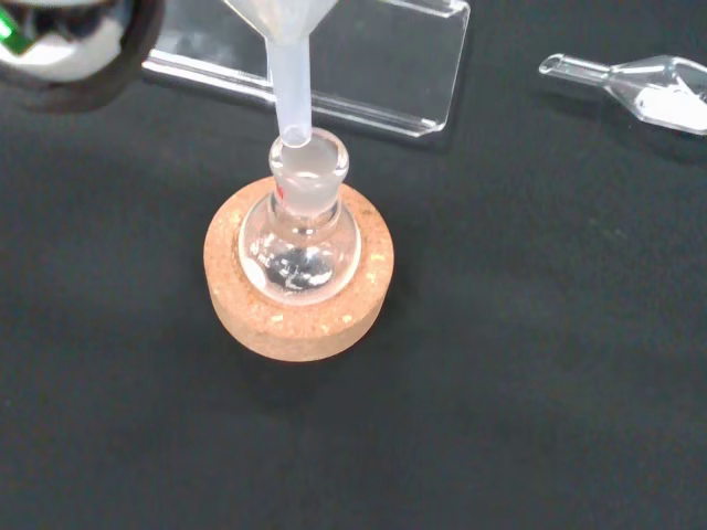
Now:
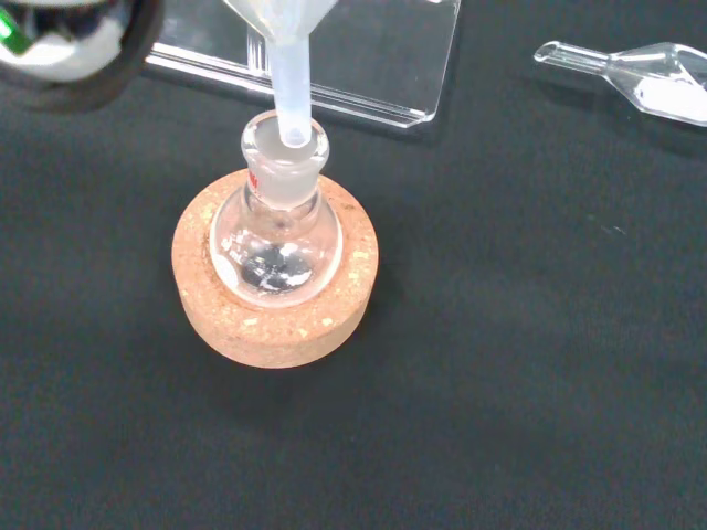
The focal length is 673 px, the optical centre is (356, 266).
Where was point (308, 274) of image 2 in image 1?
[329, 274]
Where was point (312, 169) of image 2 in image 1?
[334, 182]
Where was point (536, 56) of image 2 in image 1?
[541, 69]
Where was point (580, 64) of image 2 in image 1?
[583, 76]
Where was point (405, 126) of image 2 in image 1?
[417, 135]
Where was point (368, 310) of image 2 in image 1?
[384, 308]
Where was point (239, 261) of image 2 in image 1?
[266, 263]
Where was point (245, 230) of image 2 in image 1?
[271, 234]
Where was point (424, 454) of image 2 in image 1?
[436, 441]
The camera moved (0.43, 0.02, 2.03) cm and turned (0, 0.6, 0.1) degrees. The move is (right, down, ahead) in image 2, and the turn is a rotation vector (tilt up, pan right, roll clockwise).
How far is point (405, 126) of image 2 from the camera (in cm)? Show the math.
Same point in image 1: (417, 135)
Lens distortion: small
Without the rotation = (417, 135) rotated by (0, -0.6, -0.1) degrees = (410, 135)
Shift in y = 135 − 126 = 9 px, too small to triangulate
Depth by eye ≈ 32.9 cm
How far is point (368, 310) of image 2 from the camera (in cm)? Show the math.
Same point in image 1: (384, 308)
Lens distortion: small
Without the rotation = (384, 308) rotated by (0, -0.6, -0.1) degrees = (377, 308)
Shift in x = 377 − 368 = 9 px, too small to triangulate
Depth by eye ≈ 28.2 cm
